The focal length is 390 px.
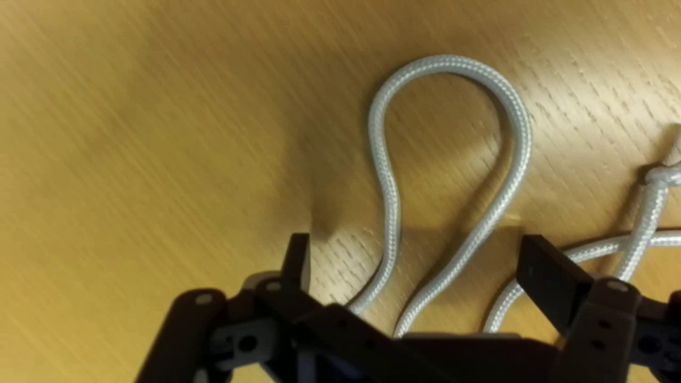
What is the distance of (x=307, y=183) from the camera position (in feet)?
0.565

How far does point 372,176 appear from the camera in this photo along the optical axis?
6.59 inches

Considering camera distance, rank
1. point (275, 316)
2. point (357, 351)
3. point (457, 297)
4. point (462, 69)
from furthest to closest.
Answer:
point (457, 297) > point (462, 69) > point (275, 316) > point (357, 351)

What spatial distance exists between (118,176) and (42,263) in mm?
68

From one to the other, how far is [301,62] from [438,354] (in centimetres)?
12.2

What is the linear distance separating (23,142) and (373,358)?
200 mm

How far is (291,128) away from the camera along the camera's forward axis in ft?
0.550

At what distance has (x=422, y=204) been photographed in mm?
167

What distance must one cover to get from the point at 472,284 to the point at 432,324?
0.027m

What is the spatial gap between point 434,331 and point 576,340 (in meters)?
0.099

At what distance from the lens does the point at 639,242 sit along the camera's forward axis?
149 mm

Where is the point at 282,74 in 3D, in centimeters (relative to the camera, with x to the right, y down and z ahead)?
(-2.5, -5.0, 16.3)

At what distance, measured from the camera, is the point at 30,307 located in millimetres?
209

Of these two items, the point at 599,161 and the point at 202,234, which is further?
the point at 202,234

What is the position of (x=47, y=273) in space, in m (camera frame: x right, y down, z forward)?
(-0.153, 0.042, 0.202)

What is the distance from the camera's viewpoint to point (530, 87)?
15.1cm

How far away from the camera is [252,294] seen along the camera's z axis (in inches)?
4.43

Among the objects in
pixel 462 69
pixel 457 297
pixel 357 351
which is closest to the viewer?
pixel 357 351

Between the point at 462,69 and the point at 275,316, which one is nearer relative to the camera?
the point at 275,316

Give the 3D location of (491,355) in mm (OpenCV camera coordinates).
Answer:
(34, 37, 90)

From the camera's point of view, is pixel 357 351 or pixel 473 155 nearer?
pixel 357 351

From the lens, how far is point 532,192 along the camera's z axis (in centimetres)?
16.0

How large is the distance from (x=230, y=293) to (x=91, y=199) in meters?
0.081
